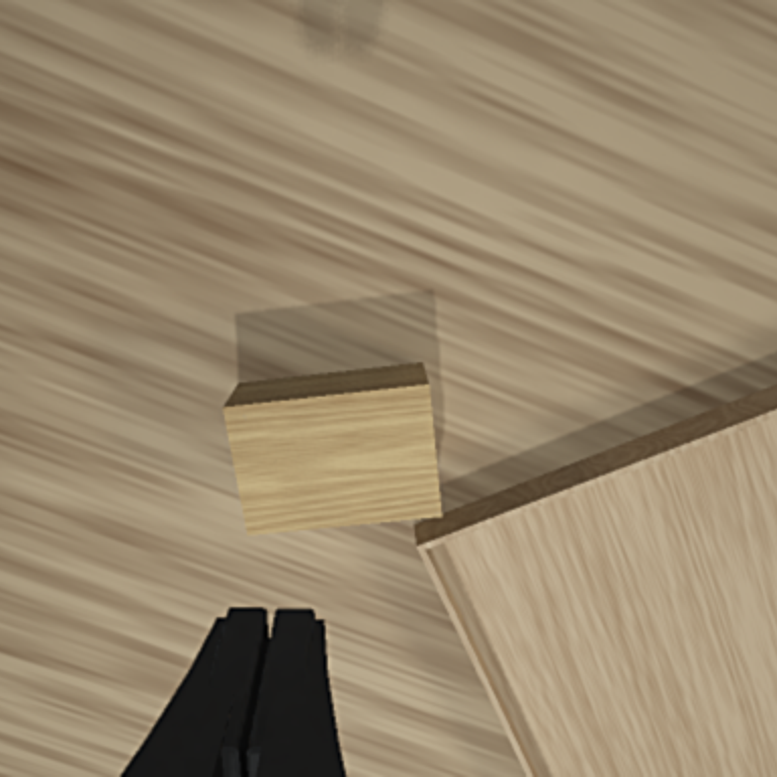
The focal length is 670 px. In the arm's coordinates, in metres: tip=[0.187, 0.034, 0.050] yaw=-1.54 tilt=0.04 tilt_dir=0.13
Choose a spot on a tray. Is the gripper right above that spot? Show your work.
Tray: at (680, 593)
Spot straight below the gripper: (314, 450)
Error right in the image: about 0.127 m
Error up in the image: about -0.062 m
Image right, in the arm's axes = (cos(yaw), sin(yaw)) = (cos(-1.54), sin(-1.54)) = (0.031, -1.000)
Image up, in the arm's axes = (-sin(yaw), cos(yaw)) = (1.000, 0.031)
Move = error right * image right + error up * image up = 0.127 * (0.031, -1.000) + (-0.062) * (1.000, 0.031) = (-0.058, -0.129) m
New position = tip + move = (0.187, 0.034) + (-0.058, -0.129) = (0.129, -0.095) m
Distance to move = sqrt((-0.058)^2 + (-0.129)^2) = 0.141 m
Lined up (within 0.02 m)? 0.141 >= 0.02, so no
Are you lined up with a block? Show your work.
Block: at (334, 450)
Spot straight below the gripper: (314, 450)
Error right in the image: about 0.006 m
Error up in the image: about 0.000 m
Image right, in the arm's axes = (cos(yaw), sin(yaw)) = (cos(-1.54), sin(-1.54)) = (0.031, -1.000)
Image up, in the arm's axes = (-sin(yaw), cos(yaw)) = (1.000, 0.031)
Move = error right * image right + error up * image up = 0.006 * (0.031, -1.000) + 0.000 * (1.000, 0.031) = (0.000, -0.006) m
New position = tip + move = (0.187, 0.034) + (0.000, -0.006) = (0.187, 0.028) m
Distance to move = sqrt(0.000^2 + (-0.006)^2) = 0.006 m
Lined up (within 0.02 m)? 0.006 < 0.02, so yes
